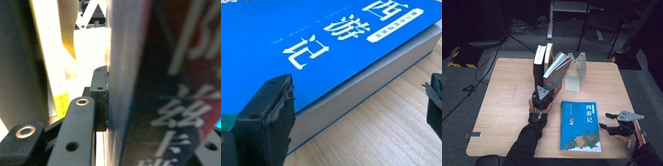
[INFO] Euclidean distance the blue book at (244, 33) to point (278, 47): 2.8 centimetres
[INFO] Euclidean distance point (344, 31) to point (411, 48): 4.4 centimetres
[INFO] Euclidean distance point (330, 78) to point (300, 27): 5.2 centimetres
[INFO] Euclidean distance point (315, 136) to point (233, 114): 5.2 centimetres
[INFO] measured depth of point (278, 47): 15.1 centimetres
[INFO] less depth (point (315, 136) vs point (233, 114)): Point (233, 114)
